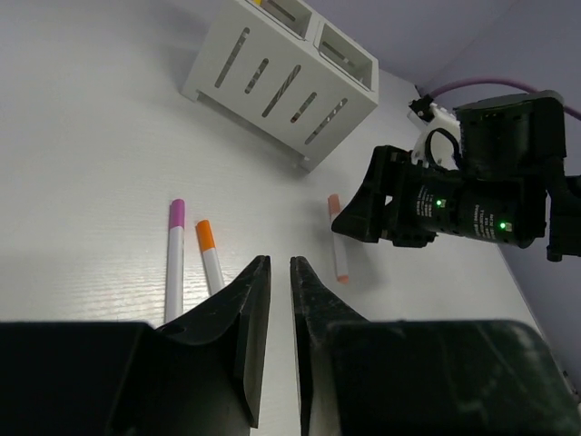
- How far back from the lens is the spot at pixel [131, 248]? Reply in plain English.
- The range from the camera to the spot at pixel [131, 248] is 29.6 cm.
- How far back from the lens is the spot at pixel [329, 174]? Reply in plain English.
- The range from the camera to the spot at pixel [329, 174] is 49.6 cm.
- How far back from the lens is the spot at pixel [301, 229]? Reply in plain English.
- The range from the camera to the spot at pixel [301, 229] is 41.7 cm.
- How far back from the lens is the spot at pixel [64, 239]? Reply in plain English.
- The range from the camera to the spot at pixel [64, 239] is 27.1 cm.
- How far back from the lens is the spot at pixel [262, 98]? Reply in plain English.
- The range from the camera to the spot at pixel [262, 98] is 40.2 cm.
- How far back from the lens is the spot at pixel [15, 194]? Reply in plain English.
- The range from the camera to the spot at pixel [15, 194] is 26.7 cm.
